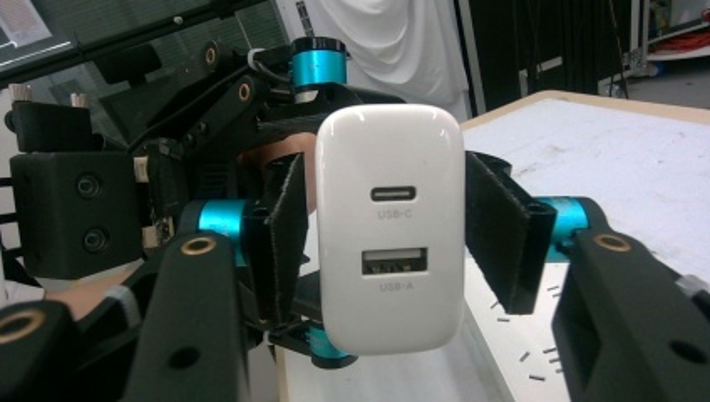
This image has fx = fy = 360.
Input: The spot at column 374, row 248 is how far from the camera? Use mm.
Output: 85 millimeters
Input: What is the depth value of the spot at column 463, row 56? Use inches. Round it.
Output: 64 inches
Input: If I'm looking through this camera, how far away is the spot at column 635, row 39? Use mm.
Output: 1960 millimeters
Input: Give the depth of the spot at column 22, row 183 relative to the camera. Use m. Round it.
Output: 0.12 meters
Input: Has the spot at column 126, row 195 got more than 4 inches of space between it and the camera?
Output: yes
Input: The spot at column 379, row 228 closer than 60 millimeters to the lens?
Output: no
